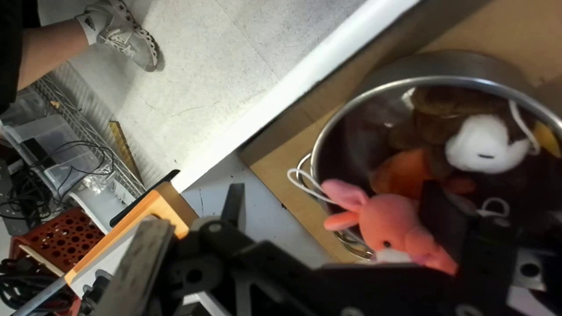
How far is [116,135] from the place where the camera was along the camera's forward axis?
1275mm

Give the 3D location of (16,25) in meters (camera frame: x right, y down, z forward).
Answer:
(-0.562, -0.284, 0.687)

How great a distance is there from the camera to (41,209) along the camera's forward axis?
1110mm

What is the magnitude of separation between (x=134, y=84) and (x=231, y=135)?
1.039m

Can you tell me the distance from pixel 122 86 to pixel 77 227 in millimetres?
520

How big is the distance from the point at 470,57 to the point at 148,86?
105.8cm

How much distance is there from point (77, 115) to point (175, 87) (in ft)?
1.592

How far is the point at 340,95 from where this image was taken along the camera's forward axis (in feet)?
0.724

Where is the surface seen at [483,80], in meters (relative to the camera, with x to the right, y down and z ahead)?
(0.090, -0.034, 0.143)

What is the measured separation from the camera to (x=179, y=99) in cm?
102.3

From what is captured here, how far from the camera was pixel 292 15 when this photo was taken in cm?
71.7

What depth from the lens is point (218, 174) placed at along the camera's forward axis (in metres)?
0.270

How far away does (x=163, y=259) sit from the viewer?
0.094 meters

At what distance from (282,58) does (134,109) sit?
0.657 m

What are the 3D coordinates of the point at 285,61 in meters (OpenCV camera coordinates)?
(0.012, -0.236, 0.783)

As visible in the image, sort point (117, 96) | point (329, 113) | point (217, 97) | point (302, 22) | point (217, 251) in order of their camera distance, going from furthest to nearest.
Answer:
point (117, 96) > point (217, 97) > point (302, 22) > point (329, 113) > point (217, 251)

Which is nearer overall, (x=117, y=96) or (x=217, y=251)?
(x=217, y=251)

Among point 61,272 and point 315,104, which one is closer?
point 315,104

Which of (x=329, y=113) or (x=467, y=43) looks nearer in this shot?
(x=467, y=43)

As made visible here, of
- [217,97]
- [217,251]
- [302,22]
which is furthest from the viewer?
[217,97]

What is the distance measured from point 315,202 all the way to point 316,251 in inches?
2.08

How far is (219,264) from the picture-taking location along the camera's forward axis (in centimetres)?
9.9

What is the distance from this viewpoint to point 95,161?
3.879ft
